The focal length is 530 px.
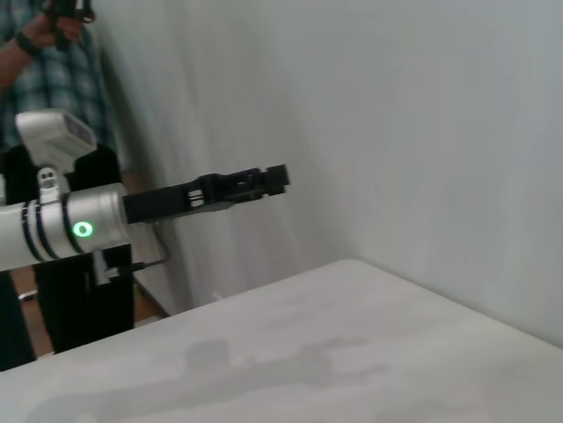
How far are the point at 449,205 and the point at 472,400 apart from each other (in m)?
0.23

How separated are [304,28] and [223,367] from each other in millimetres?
494

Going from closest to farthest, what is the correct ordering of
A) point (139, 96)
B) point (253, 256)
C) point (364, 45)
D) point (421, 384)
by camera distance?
point (421, 384) < point (364, 45) < point (253, 256) < point (139, 96)

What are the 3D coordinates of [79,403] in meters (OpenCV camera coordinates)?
(-0.233, 0.213, 0.603)

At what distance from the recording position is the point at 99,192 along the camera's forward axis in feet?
1.56

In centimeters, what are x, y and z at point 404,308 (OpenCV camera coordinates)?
(14.8, 12.2, 68.0)

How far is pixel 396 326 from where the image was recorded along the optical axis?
25.34 inches

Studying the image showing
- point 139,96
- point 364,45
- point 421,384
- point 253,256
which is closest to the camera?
point 421,384

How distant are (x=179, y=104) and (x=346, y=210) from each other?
681 mm

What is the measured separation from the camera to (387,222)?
0.75 meters

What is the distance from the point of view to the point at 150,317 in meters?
2.36

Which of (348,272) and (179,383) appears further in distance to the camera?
(348,272)

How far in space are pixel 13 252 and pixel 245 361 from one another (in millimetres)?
281

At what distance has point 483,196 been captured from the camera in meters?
0.59

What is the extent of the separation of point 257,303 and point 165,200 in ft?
1.03

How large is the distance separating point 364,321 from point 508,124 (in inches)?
11.28

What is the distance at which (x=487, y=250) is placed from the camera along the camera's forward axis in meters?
0.60

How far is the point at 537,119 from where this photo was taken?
0.51 meters

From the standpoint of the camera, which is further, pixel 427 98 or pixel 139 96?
pixel 139 96

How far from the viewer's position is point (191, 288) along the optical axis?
67.11 inches

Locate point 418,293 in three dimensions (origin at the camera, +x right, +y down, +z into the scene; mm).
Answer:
(174, 107, 713)

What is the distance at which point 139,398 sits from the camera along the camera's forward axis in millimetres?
590
